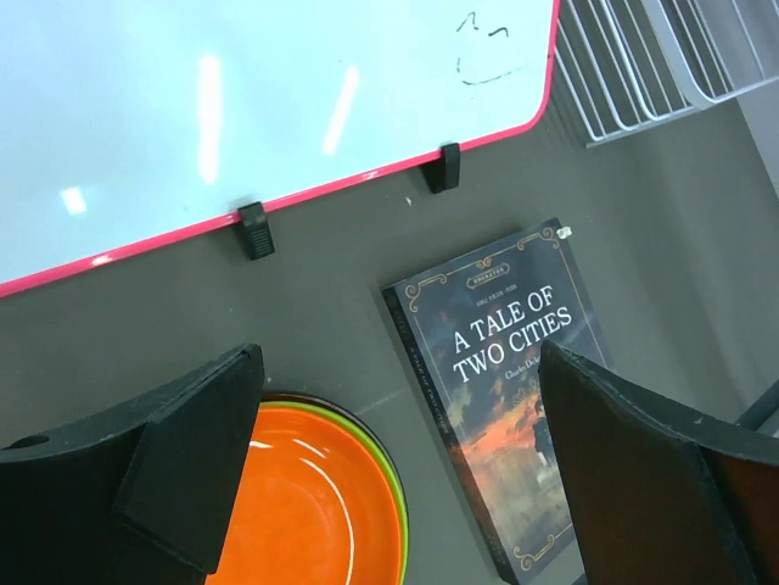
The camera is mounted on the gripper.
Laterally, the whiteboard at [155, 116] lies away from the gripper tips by 11.1 cm left.
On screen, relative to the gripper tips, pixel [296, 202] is higher.
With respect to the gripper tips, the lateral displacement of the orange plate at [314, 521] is 4.5 cm left.
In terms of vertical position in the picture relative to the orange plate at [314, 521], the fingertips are further up.
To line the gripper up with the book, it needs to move 5.1 cm right.
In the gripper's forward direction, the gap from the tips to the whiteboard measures 11.6 cm.
